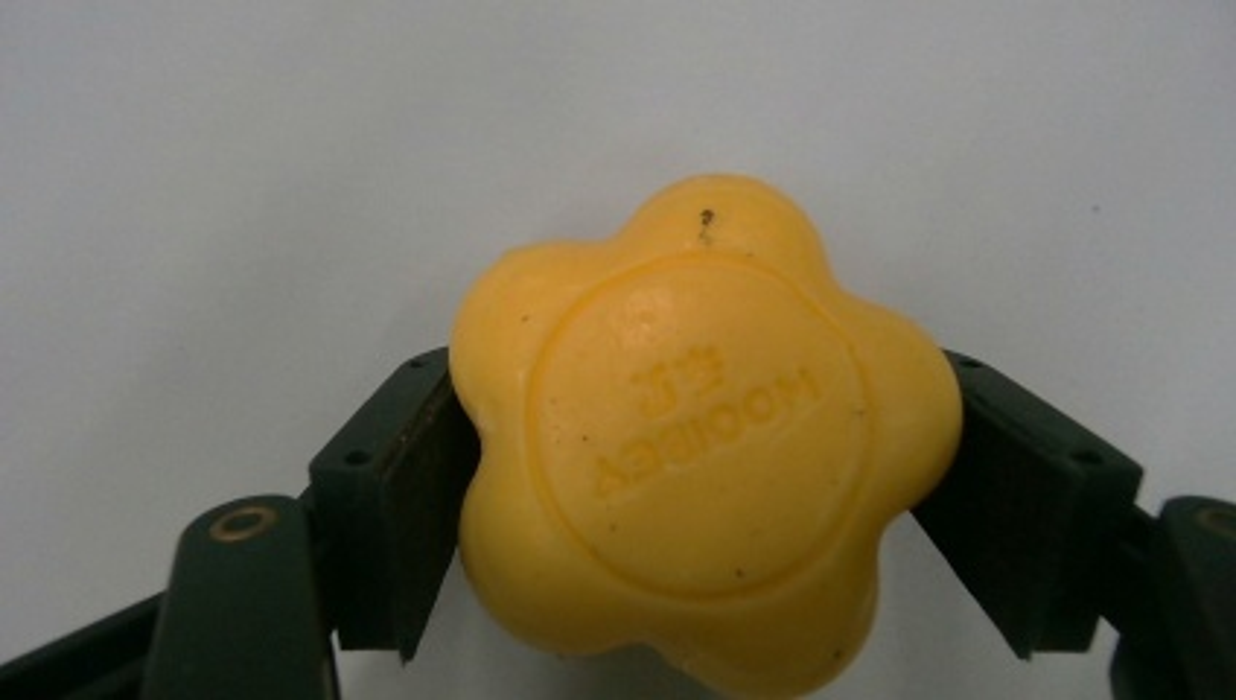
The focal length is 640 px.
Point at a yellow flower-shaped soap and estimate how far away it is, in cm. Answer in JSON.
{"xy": [715, 409], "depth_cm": 7.1}
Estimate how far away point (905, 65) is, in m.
0.12
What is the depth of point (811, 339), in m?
0.07
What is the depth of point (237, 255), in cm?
11.3
